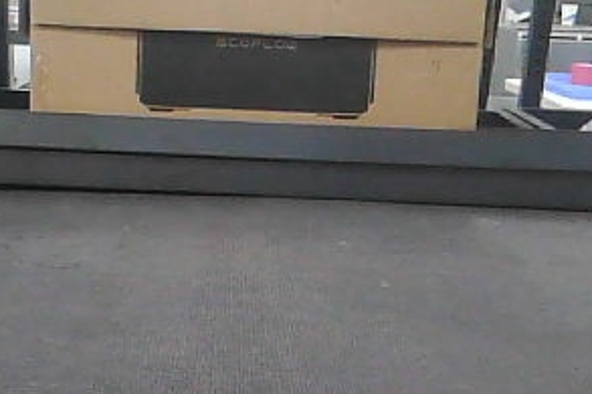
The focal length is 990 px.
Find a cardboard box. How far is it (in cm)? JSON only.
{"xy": [215, 11], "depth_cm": 100.2}
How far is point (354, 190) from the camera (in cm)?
107.2
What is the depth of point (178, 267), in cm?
80.4
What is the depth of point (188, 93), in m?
1.025
